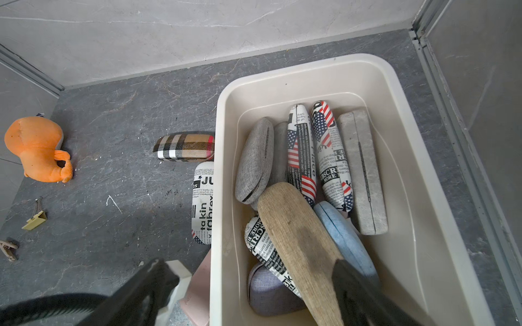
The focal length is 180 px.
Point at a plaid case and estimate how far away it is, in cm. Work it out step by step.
Pixel: (182, 146)
Edge pixels: (183, 132), (183, 161)
Span in pixels = 161 − 132 = 29 px
True span ≈ 6.6 cm
Depth = focal length × true span ÷ span in pixels = 180 × 6.6 ÷ 29 = 41.0 cm
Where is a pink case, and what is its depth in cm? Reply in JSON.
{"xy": [194, 303], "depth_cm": 31.7}
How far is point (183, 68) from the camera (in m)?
0.564
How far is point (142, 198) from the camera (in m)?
0.444
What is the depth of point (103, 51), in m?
0.563
